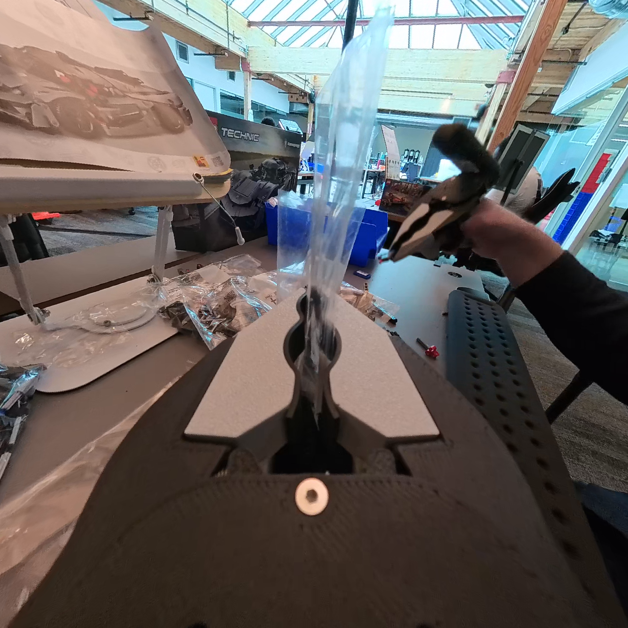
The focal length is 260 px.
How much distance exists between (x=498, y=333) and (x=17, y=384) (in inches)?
22.18

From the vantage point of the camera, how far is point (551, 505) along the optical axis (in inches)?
7.67

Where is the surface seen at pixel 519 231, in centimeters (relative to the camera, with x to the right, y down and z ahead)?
(28.7, -11.5, 36.8)

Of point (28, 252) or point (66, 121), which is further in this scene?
point (28, 252)

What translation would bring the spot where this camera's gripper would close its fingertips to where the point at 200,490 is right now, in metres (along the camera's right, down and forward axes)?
(-0.022, 0.049, -0.102)

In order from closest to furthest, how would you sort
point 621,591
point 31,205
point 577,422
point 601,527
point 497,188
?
1. point 31,205
2. point 621,591
3. point 601,527
4. point 577,422
5. point 497,188

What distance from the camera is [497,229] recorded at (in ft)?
1.23

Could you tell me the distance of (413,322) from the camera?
43.8 cm

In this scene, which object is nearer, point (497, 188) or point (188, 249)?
point (188, 249)

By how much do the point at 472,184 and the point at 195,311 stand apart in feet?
1.34

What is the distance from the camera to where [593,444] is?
1.17 meters

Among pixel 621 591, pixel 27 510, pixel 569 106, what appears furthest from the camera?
pixel 569 106

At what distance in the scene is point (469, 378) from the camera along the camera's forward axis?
11.89 inches

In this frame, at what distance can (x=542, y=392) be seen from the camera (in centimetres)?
142.3

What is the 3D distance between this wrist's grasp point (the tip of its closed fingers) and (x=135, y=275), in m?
0.44

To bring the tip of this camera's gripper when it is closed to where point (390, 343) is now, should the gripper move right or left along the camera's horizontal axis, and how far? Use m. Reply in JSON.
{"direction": "right", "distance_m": 0.027}

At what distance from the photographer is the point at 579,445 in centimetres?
115.6

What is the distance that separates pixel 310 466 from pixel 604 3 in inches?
198.87

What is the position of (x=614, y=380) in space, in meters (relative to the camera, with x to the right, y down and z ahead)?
(0.374, 0.083, 0.329)

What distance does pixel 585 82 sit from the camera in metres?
4.40

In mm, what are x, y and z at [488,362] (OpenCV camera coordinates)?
(221, 61, 334)

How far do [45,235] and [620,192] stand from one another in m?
6.22

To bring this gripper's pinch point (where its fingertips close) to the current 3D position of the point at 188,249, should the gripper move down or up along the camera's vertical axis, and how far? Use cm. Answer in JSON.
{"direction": "up", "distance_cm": 12.6}

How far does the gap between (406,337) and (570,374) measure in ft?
6.21

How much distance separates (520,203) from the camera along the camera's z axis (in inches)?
66.56

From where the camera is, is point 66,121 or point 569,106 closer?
point 66,121
